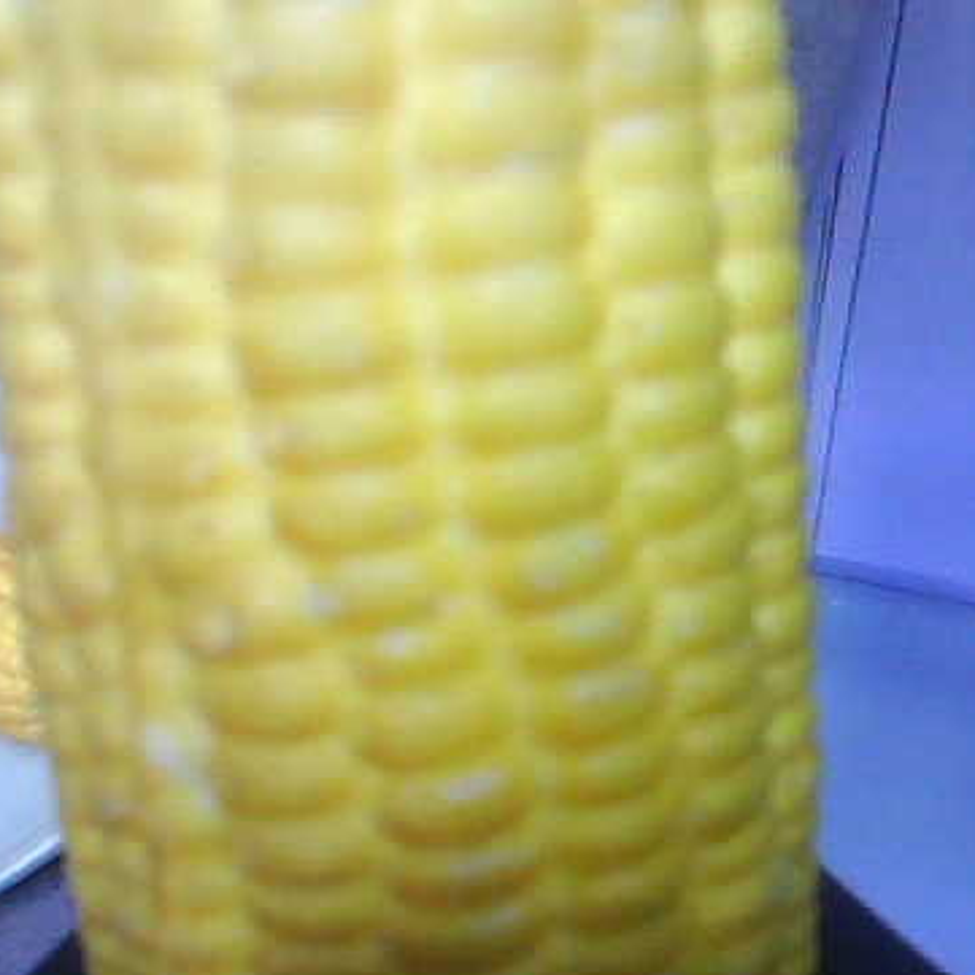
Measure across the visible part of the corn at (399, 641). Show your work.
Physical size ≈ 4.6 cm
Opposite edges: (31, 656), (808, 626)
Size in pixels = √((808 − 31)² + (656 − 626)²) = 778 px
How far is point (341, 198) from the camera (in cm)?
6.2
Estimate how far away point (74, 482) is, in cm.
6.8
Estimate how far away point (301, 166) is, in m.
0.06
